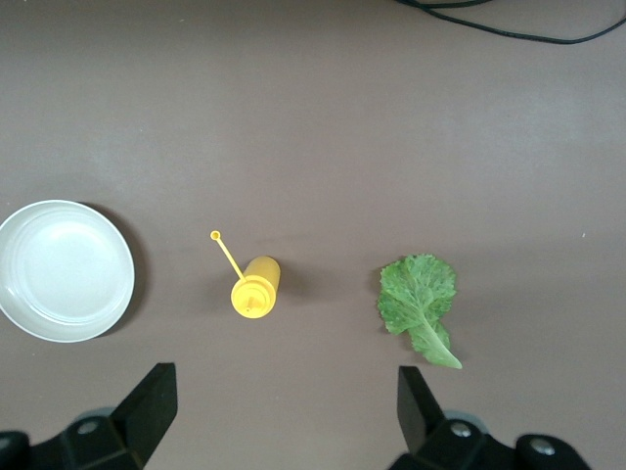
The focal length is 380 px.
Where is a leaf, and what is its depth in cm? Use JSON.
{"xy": [418, 291], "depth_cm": 53.0}
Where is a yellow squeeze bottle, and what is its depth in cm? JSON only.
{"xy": [252, 296], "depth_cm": 39.4}
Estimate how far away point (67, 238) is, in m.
0.53
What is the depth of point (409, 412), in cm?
12.9
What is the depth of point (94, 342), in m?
0.56
